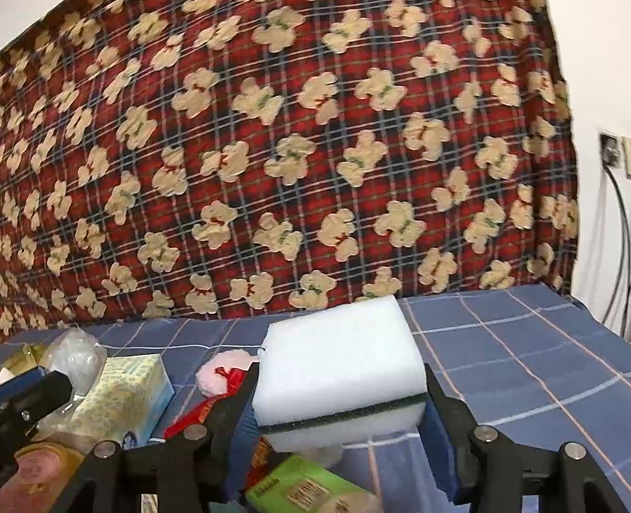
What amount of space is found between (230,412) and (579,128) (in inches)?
27.59

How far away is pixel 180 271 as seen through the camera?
49.1cm

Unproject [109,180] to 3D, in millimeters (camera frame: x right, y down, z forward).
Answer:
(-340, -132, 439)

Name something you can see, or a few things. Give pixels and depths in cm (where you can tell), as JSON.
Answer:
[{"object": "blue checked cloth", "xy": [542, 387], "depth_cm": 23.0}, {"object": "round jar", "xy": [32, 480]}, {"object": "white sponge block", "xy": [339, 361], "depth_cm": 9.9}, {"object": "green tissue pack", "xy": [313, 501], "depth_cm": 14.3}, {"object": "pink puff", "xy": [225, 372], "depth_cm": 28.0}]

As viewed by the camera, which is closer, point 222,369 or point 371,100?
point 222,369

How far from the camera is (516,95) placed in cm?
41.6

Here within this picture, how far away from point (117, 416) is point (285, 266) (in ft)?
1.120

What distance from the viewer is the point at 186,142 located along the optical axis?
43.4 cm

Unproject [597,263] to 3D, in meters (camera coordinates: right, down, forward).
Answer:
(0.580, -0.004, 0.470)

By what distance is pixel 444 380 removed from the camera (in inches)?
11.03

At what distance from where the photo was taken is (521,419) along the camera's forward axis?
0.201m

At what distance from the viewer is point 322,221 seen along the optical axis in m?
0.482

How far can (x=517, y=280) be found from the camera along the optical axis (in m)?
0.487

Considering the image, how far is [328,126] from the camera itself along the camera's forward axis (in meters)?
0.444

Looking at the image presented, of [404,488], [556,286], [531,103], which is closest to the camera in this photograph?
[404,488]

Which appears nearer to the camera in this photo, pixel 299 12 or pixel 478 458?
pixel 478 458

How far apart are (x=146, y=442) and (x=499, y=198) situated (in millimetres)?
573

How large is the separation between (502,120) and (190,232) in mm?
534
